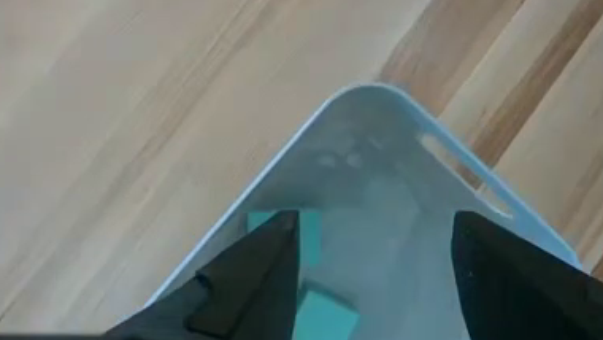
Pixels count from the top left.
(1) Tell me how far the end effector's fingertips are from the teal block near (326, 318). No need to be exact.
Solution: Approximately 17 cm
